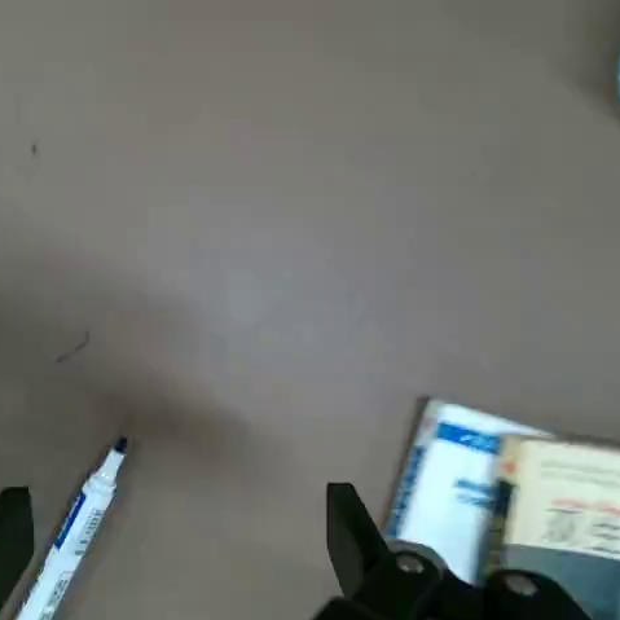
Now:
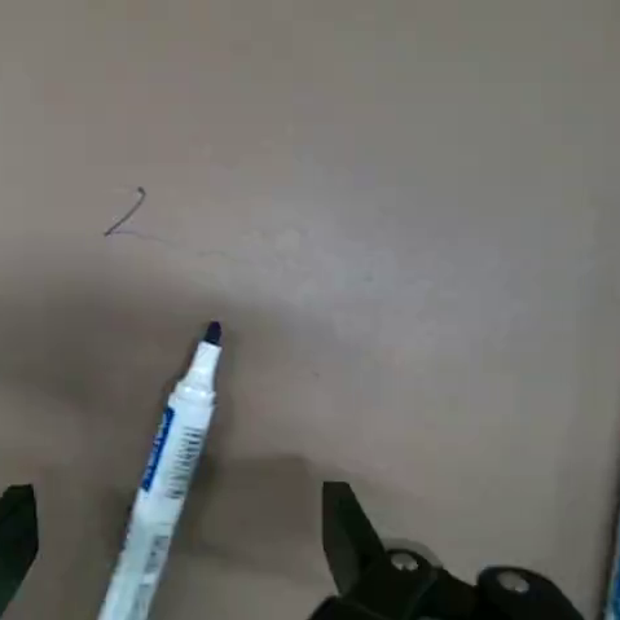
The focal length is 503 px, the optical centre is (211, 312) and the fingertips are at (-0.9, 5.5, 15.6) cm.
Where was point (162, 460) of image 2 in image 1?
[71, 529]
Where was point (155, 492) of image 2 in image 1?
[63, 550]
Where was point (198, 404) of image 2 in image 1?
[103, 493]
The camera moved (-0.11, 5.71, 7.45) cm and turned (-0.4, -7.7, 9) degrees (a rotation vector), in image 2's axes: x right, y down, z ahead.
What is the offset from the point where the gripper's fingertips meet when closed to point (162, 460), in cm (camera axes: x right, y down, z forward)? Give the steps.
Same point in image 1: (71, 529)
Lens distortion: small
Without the rotation = (71, 529) rotated by (0.4, 7.7, -9) degrees = (176, 533)
Disparity in y = 533 - 460 = 73 px
Pixels from centre = 533 - 312 = 221 px
Depth = (focal length * move down - pixels from centre * move ahead) / disparity = (503 * 5.71 - 221 * 7.45) / 73 = (2872.13 - 1646.45) / 73 = 1225.68 / 73 = 16.8 cm
Right of the camera = (x - centre x) * depth / focal length = (162 - 211) * 16.8 / 503 = -1.6 cm
Down from the camera = (y - centre y) * depth / focal length = (460 - 312) * 16.8 / 503 = 4.9 cm
From the fingertips = (right, down, depth) - fingertips = (-1.6, 4.9, 16.8) - (-0.9, 5.5, 15.6) = (-0.7, -0.6, 1.2) cm
If I closed now, would that point be between the fingertips? maybe
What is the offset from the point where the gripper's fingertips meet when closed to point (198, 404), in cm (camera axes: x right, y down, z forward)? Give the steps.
Same point in image 1: (103, 493)
Lens distortion: small
Without the rotation = (103, 493) rotated by (0.4, 7.7, -9) degrees = (201, 495)
Disparity in y = 495 - 404 = 91 px
Pixels from centre = 495 - 312 = 183 px
Depth = (focal length * move down - pixels from centre * move ahead) / disparity = (503 * 5.71 - 183 * 7.45) / 91 = (2872.13 - 1363.35) / 91 = 1508.78 / 91 = 16.6 cm
Right of the camera = (x - centre x) * depth / focal length = (198 - 211) * 16.6 / 503 = -0.4 cm
Down from the camera = (y - centre y) * depth / focal length = (404 - 312) * 16.6 / 503 = 3.0 cm
From the fingertips = (right, down, depth) - fingertips = (-0.4, 3.0, 16.6) - (-0.9, 5.5, 15.6) = (0.5, -2.5, 1.0) cm
If I closed now, would that point be between the fingertips? no
